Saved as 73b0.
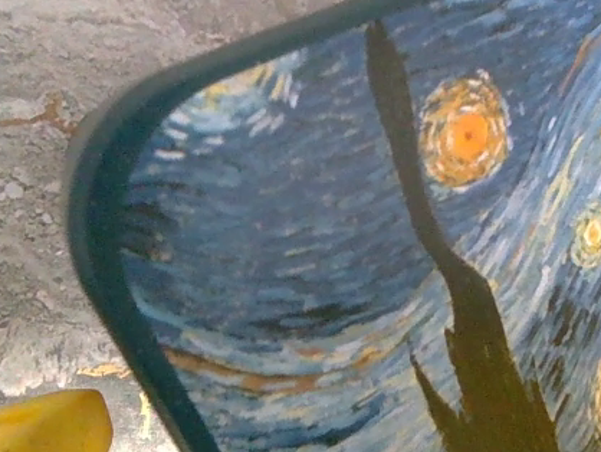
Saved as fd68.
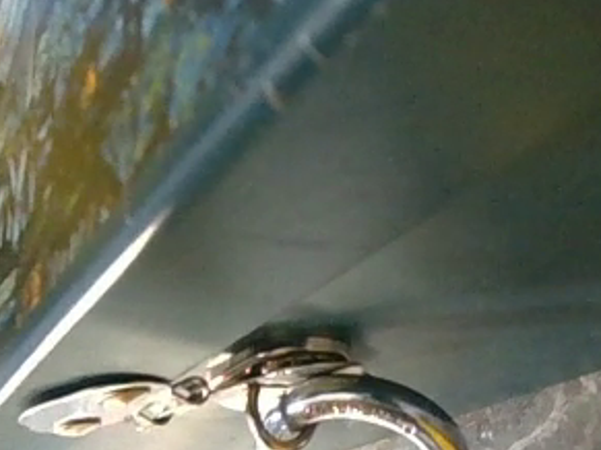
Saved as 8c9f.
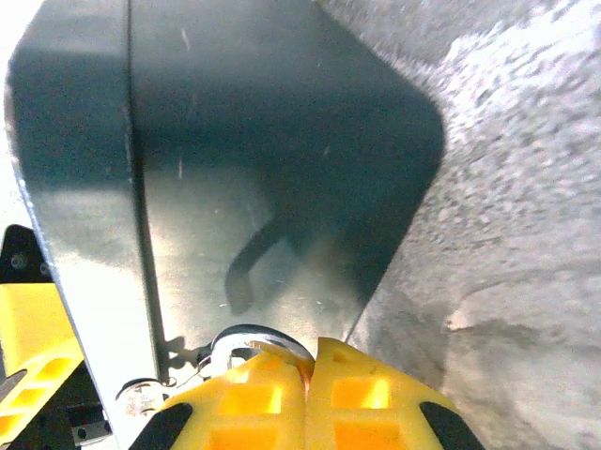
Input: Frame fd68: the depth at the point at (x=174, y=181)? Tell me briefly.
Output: That's 49 mm.
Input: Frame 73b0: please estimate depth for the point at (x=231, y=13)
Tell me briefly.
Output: Estimated at 123 mm.
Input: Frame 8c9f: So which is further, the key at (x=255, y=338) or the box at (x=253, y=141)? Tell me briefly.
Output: The more distant is the key.
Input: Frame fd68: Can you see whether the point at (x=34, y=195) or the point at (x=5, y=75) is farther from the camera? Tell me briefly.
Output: My answer is the point at (x=5, y=75).
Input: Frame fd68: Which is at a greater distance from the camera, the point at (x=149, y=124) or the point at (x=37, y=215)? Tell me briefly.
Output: Probably the point at (x=37, y=215).
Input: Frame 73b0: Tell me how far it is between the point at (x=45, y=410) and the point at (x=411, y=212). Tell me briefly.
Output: Looks like 61 mm.
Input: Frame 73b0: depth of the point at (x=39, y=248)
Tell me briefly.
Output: Depth: 116 mm.
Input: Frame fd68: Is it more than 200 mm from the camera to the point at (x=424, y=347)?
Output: no
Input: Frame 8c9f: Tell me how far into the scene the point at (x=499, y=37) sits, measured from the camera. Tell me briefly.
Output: Looks like 62 mm.
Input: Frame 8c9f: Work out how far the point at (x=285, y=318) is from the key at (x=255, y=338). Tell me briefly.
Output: Estimated: 14 mm.
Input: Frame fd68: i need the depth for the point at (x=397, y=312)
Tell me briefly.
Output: Roughly 74 mm.
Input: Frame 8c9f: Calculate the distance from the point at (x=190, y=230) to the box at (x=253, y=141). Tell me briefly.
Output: Approximately 20 mm.
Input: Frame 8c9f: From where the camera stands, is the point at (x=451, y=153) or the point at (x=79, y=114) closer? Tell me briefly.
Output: That would be the point at (x=79, y=114).
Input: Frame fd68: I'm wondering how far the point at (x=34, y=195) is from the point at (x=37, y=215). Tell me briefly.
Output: Approximately 4 mm.
